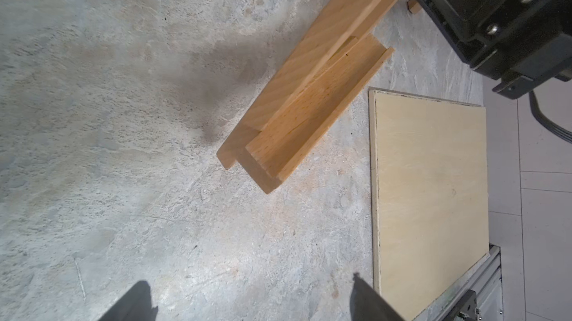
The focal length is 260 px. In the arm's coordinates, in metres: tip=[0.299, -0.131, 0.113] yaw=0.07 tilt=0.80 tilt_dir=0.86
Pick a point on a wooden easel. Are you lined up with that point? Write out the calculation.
Wooden easel: at (288, 97)
Where the gripper would land if lowered straight down: (164, 228)
Gap right in the picture ≈ 0.035 m
Gap up in the picture ≈ 0.074 m
Picture right, in the arm's axes = (cos(yaw), sin(yaw)) = (cos(0.07), sin(0.07)) = (0.998, 0.070)
Picture up, in the arm's axes = (-sin(yaw), cos(yaw)) = (-0.070, 0.998)
Move = gap right · picture right + gap up · picture up = 0.035 · (0.998, 0.070) + 0.074 · (-0.070, 0.998) = (0.030, 0.076) m
Target = tip + move = (0.299, -0.131) + (0.030, 0.076) = (0.329, -0.055) m
Distance to move = √(0.030² + 0.076²) = 0.082 m
Lined up (within 0.02 m)? 0.082 ≥ 0.02, so no
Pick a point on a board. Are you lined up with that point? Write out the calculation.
Board: at (429, 175)
Where the gripper would land if lowered straight down: (164, 228)
Gap right in the picture ≈ 0.407 m
Gap up in the picture ≈ 0.019 m
Picture right, in the arm's axes = (cos(yaw), sin(yaw)) = (cos(0.07), sin(0.07)) = (0.998, 0.070)
Picture up, in the arm's axes = (-sin(yaw), cos(yaw)) = (-0.070, 0.998)
Move = gap right · picture right + gap up · picture up = 0.407 · (0.998, 0.070) + 0.019 · (-0.070, 0.998) = (0.405, 0.047) m
Target = tip + move = (0.299, -0.131) + (0.405, 0.047) = (0.704, -0.084) m
Distance to move = √(0.405² + 0.047²) = 0.408 m
Lined up (within 0.02 m)? 0.408 ≥ 0.02, so no
